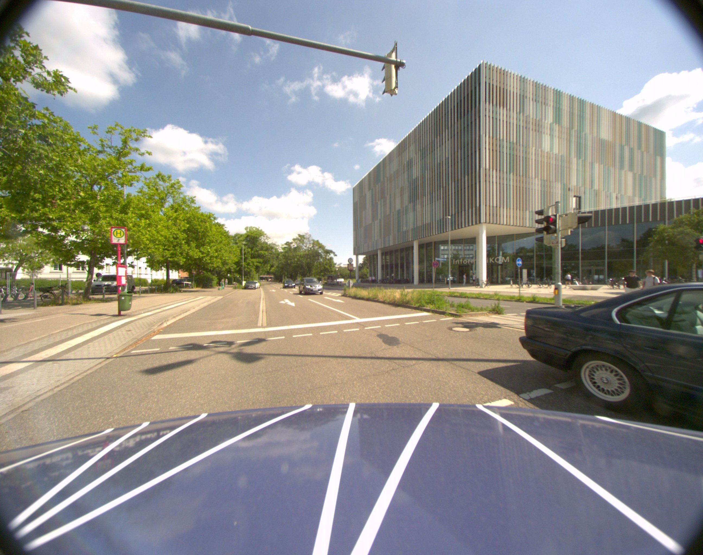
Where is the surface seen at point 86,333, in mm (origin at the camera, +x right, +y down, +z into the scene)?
(-7538, 1498, 6991)

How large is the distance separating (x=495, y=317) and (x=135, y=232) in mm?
17933

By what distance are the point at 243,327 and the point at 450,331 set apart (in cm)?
691

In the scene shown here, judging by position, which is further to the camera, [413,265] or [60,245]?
[413,265]

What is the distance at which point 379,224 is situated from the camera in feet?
187

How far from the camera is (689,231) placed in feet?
53.2

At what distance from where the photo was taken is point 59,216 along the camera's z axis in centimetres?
1111

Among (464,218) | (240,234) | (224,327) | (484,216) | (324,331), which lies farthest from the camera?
(240,234)

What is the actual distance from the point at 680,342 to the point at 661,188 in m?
70.6

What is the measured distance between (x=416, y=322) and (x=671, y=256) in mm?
21679

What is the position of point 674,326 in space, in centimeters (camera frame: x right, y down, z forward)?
(325, 47, 250)

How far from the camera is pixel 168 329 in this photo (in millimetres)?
8353

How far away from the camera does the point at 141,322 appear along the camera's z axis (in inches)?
334

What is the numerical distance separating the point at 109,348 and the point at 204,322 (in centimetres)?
357

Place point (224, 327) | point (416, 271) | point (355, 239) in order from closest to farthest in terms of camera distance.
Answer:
1. point (224, 327)
2. point (416, 271)
3. point (355, 239)

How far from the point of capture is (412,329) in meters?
7.69

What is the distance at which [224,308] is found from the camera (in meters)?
14.0

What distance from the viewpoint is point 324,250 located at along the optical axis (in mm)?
78186

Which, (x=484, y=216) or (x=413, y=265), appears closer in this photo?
(x=484, y=216)

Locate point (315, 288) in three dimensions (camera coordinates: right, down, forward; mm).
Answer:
(-3467, 785, 22998)

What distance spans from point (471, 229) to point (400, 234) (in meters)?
15.7

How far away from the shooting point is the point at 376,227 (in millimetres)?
58446

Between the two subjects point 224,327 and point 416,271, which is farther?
point 416,271
